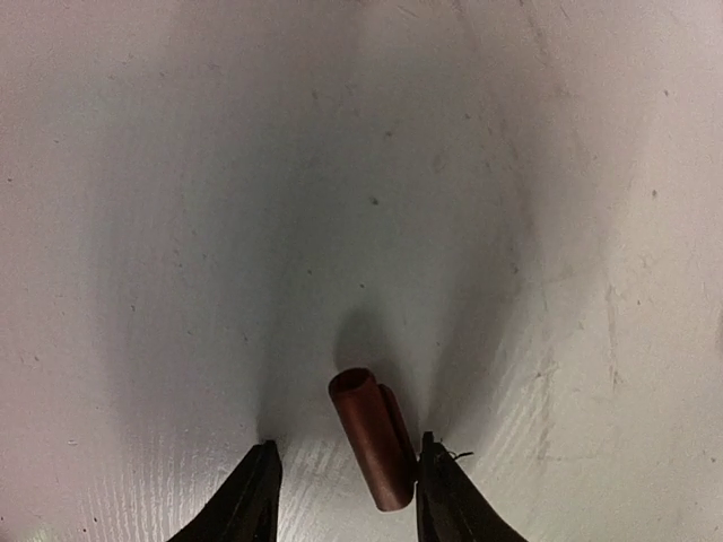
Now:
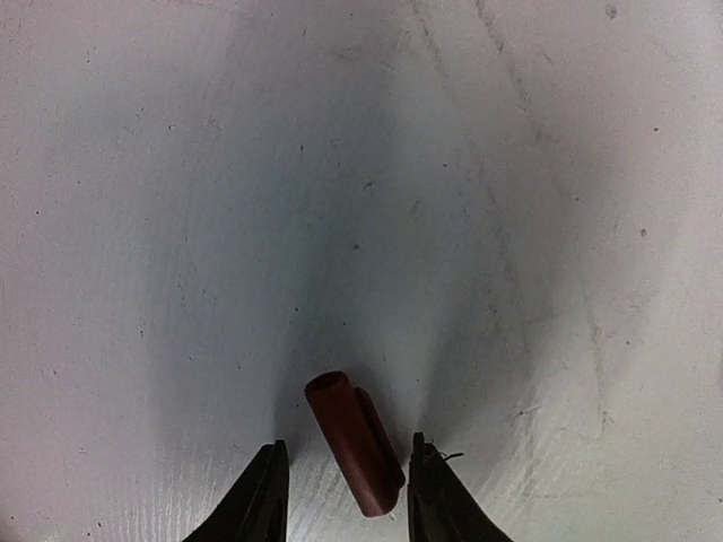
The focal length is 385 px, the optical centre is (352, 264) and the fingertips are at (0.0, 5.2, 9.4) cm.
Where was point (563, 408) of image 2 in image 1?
[577, 369]
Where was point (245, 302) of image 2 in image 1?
[252, 266]
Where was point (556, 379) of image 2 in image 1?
[572, 340]
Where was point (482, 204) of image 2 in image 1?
[505, 158]
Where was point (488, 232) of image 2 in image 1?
[510, 187]
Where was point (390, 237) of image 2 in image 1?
[411, 191]
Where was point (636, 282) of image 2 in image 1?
[647, 243]
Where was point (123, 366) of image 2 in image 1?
[113, 346]
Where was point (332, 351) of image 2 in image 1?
[349, 316]
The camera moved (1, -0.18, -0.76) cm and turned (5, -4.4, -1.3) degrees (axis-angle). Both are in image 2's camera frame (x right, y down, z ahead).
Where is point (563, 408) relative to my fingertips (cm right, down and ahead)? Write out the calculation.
Same point in image 1: (577, 369)
Lens distortion: large, but it mostly cancels out here
With the camera's turn undone = (577, 369) rotated by (-5, 4.4, 1.3) degrees = (623, 418)
Disparity in x = 623 - 563 = 60 px
Pixels from centre = 623 - 352 = 271 px
Depth = (focal length × move right - pixels from centre × move ahead) / disparity = (385 × 1 - 271 × (-0.76)) / 60 = (385 - (-205.96)) / 60 = 590.96 / 60 = 9.8 cm
Right of the camera ≈ 6.4 cm
Down from the camera ≈ 4.3 cm
From the fingertips = (right, down, depth) - fingertips = (6.4, 4.3, 9.8) - (0.0, 5.2, 9.4) = (6.4, -0.9, 0.4) cm
Would closing now pinch that exact spot? no
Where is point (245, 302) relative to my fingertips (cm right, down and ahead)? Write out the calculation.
Same point in image 1: (252, 266)
Lens distortion: small
With the camera's turn undone = (252, 266) rotated by (-5, 4.4, 1.3) degrees = (282, 297)
Disparity in x = 282 - 245 = 37 px
Pixels from centre = 282 - 352 = -70 px
Depth = (focal length × move right - pixels from centre × move ahead) / disparity = (385 × 1 - (-70) × (-0.76)) / 37 = (385 - 53.2) / 37 = 331.8 / 37 = 9.0 cm
Right of the camera = (x - centre x) × depth / focal length = (245 - 352) × 9.0 / 385 = -2.5 cm
Down from the camera = (y - centre y) × depth / focal length = (302 - 264) × 9.0 / 385 = 0.9 cm
From the fingertips = (right, down, depth) - fingertips = (-2.5, 0.9, 9.0) - (0.0, 5.2, 9.4) = (-2.5, -4.3, -0.4) cm
Would closing now pinch that exact spot? no
